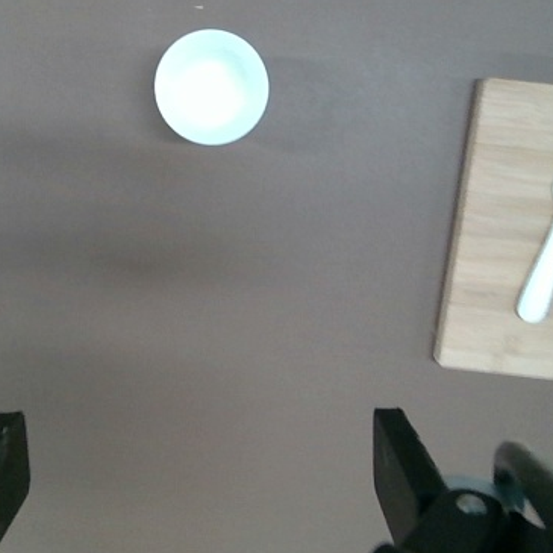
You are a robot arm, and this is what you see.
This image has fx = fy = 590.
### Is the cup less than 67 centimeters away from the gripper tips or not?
Yes.

